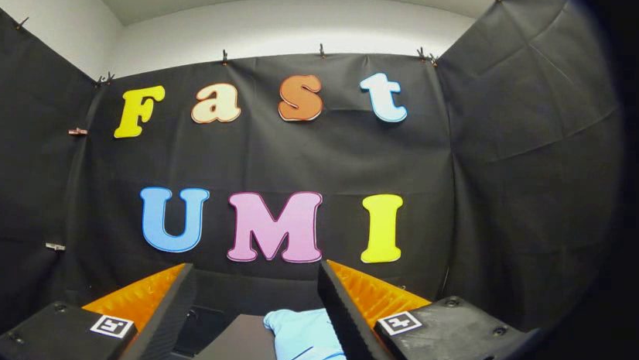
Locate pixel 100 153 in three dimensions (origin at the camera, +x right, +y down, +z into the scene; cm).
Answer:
(-110.2, -13.1, 92.9)

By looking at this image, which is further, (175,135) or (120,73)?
(120,73)

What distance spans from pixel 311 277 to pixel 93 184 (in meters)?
1.14

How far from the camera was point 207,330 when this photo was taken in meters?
0.52

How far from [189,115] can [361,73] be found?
869 mm

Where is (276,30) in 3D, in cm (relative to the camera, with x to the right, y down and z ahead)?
(-25.1, -124.4, 153.1)

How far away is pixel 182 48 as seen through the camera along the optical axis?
1455mm

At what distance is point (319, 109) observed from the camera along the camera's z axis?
3.487 feet

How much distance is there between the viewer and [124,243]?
32.71 inches

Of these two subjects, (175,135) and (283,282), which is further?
(175,135)

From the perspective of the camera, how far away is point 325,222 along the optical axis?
92.8cm

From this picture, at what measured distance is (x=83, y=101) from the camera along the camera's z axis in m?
0.92

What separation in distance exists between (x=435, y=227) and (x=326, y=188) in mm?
485

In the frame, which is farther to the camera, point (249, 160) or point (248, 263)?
point (249, 160)

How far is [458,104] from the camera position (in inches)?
40.29

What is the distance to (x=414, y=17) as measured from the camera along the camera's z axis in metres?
1.72

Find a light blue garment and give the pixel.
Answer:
(308, 348)
